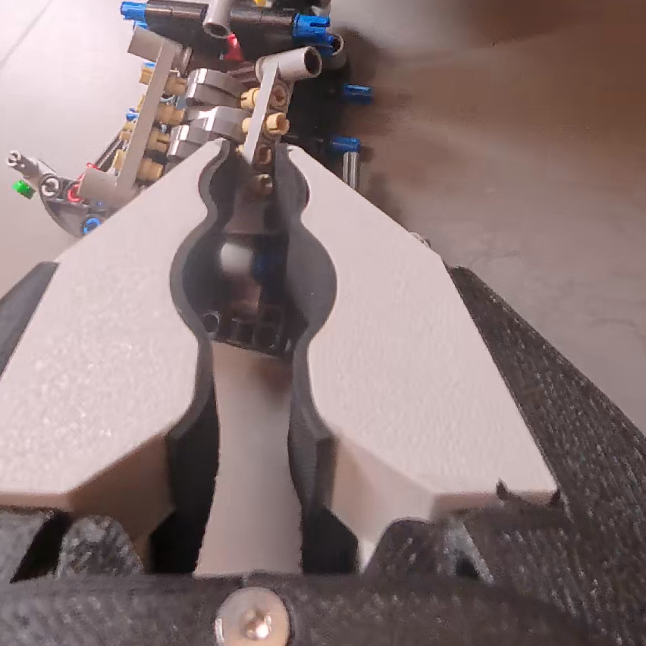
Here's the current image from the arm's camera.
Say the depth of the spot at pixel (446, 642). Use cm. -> 5.7cm
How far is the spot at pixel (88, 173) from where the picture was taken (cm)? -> 13.9cm
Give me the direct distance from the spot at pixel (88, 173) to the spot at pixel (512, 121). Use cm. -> 11.3cm
